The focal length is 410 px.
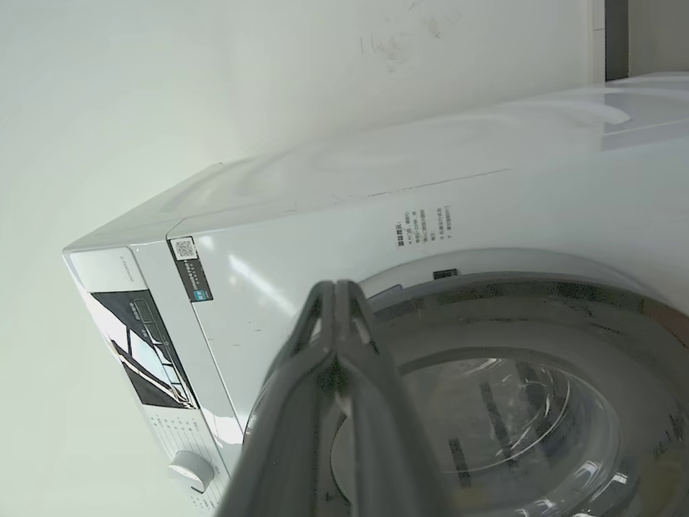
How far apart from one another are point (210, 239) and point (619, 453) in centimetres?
47.0

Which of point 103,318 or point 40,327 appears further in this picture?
point 40,327

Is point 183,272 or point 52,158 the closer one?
point 183,272

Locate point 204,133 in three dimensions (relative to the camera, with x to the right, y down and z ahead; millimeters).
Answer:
(-310, -275, 905)

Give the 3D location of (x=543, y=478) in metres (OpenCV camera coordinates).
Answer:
(0.253, 0.280, 0.520)

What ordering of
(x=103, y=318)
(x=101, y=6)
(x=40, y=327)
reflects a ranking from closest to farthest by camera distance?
(x=103, y=318) → (x=101, y=6) → (x=40, y=327)

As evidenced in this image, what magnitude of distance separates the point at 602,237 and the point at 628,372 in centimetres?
11.9

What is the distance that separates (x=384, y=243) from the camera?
0.366 metres

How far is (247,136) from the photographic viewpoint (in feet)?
2.978

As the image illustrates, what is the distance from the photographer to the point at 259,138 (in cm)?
90.9

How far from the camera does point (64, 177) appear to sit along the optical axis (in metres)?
0.932

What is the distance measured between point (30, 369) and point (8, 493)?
615 millimetres

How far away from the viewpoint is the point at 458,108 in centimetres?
88.0

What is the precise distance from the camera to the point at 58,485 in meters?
1.294

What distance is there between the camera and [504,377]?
1.589 ft

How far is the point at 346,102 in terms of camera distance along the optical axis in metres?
0.882

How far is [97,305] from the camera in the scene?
1.382 feet

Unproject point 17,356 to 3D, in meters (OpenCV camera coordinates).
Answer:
(-0.922, 0.274, 1.103)

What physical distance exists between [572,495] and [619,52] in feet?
2.658

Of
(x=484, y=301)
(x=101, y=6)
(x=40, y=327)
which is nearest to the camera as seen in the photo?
(x=484, y=301)

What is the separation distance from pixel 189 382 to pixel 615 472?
0.477 meters

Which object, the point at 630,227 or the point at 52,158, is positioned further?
the point at 52,158

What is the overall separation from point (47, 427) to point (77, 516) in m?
0.416
